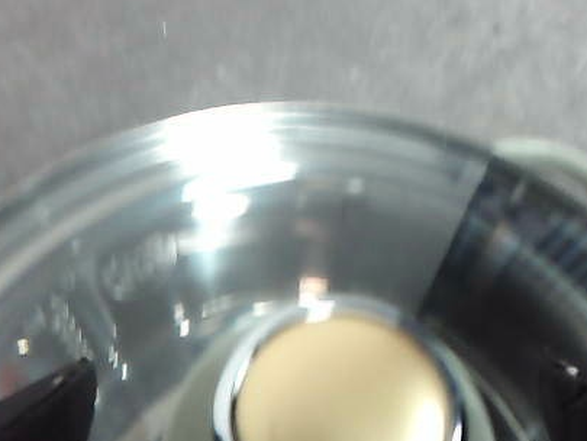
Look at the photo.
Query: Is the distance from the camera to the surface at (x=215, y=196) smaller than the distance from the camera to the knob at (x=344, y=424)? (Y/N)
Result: N
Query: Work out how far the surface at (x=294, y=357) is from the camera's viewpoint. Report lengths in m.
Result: 0.125
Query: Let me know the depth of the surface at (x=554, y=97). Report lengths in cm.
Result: 43.0
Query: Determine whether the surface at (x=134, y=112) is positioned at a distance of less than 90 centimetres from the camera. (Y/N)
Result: Y
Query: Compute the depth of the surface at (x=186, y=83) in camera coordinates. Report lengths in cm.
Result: 42.3
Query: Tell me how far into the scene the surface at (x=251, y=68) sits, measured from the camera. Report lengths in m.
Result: 0.433
